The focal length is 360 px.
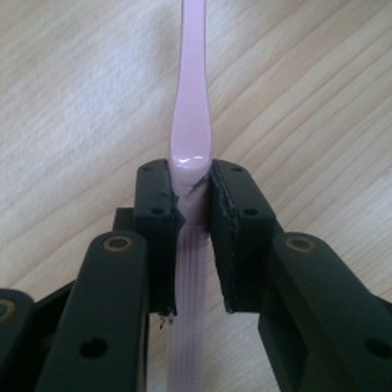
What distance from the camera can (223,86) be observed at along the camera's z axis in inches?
5.71

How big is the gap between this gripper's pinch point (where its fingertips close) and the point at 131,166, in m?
0.04

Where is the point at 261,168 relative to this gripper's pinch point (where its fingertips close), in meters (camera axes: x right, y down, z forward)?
(0.027, -0.013, 0.038)

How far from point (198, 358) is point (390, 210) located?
0.10 m

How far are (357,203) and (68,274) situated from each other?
0.13 meters

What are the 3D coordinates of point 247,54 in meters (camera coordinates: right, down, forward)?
(0.021, -0.057, 0.145)

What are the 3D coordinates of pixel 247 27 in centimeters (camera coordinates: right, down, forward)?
(2.0, -6.8, 14.4)

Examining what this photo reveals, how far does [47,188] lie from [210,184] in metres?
0.07

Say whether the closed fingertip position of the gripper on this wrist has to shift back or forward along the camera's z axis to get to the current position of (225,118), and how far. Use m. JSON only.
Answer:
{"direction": "forward", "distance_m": 0.034}

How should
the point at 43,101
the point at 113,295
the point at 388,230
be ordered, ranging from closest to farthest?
the point at 113,295
the point at 43,101
the point at 388,230

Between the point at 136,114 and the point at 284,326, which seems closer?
the point at 284,326

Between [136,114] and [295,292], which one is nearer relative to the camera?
[295,292]

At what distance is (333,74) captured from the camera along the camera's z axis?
0.497 ft

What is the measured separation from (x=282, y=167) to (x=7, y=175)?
0.11 meters

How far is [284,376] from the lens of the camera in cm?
7.3

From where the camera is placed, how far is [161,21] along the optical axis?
0.14 meters

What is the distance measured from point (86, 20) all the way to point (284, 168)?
0.328 feet

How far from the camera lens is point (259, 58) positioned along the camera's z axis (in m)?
0.15

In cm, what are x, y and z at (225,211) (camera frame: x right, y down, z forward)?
(0.7, 0.4, 8.8)

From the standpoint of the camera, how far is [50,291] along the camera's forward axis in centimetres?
14.2

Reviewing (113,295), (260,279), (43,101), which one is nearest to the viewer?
(113,295)

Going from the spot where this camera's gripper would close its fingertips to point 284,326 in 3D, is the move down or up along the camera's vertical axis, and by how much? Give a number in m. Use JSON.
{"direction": "down", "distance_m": 0.025}

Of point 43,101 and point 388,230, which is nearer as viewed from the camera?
point 43,101

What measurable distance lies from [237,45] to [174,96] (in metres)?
0.03

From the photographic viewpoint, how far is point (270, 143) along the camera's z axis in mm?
150

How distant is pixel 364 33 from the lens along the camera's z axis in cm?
15.2

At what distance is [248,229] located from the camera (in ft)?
0.27
